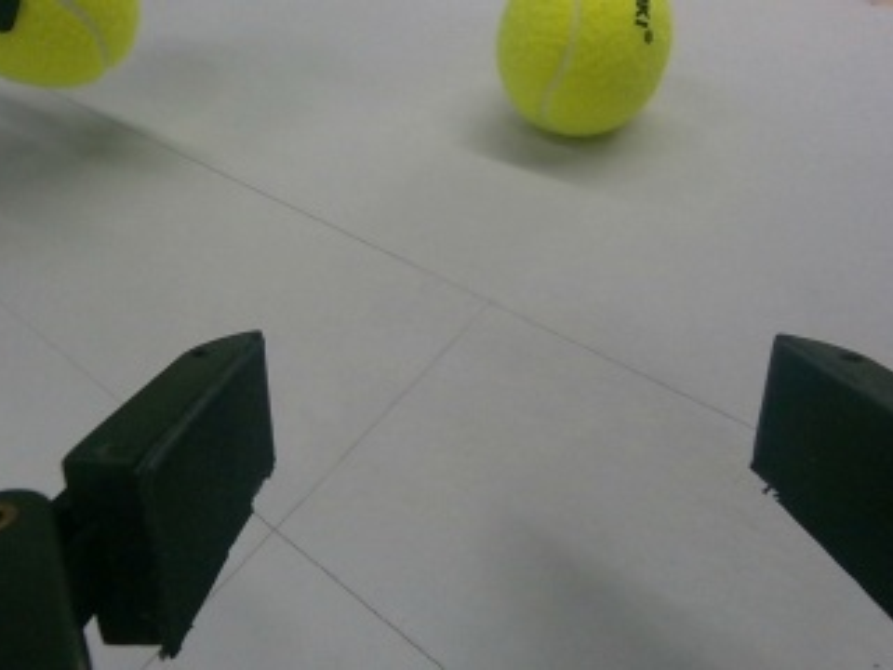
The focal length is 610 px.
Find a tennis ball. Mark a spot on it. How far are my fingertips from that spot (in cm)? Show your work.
Where the fingertips would meet: pixel (504, 370), depth ≈ 11.2 cm
Tennis ball: pixel (581, 48), depth ≈ 21.1 cm
Forward = object depth - fingertip depth = 21.1 - 11.2 = 9.9 cm
Right of the fingertips ≈ 3.5 cm
Down from the fingertips ≈ -10.6 cm
Distance = √(forward² + right² + down²) = √(9.9² + 3.5² + (-10.6)²) = 14.9 cm
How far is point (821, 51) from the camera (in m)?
0.30
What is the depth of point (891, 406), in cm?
7.2
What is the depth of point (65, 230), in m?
0.23
